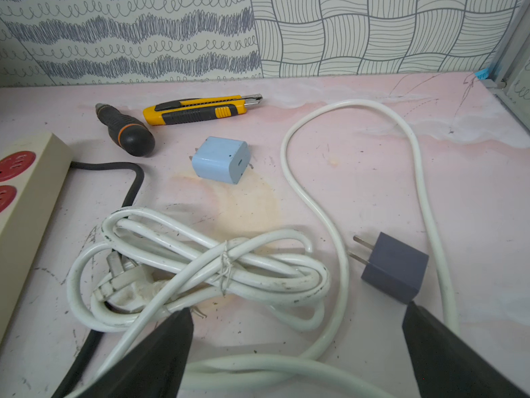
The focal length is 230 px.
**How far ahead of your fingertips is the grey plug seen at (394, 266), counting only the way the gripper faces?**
50 mm

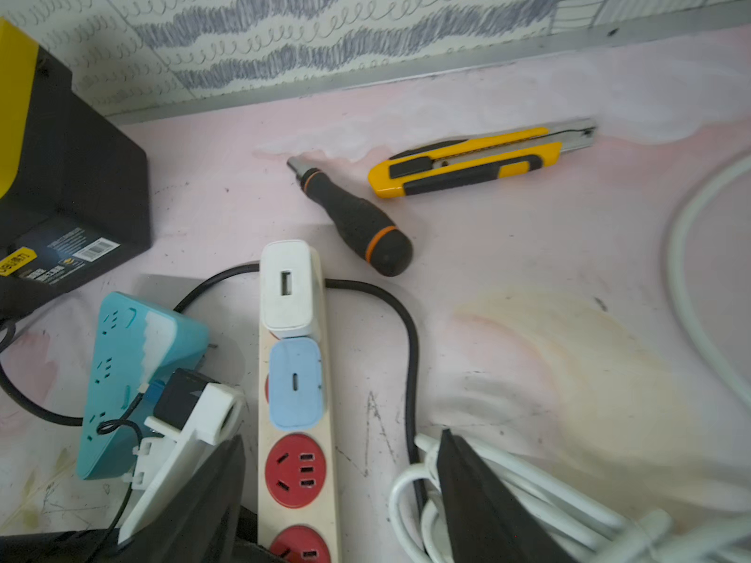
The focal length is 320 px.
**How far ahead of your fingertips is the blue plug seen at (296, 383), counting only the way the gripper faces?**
66 mm

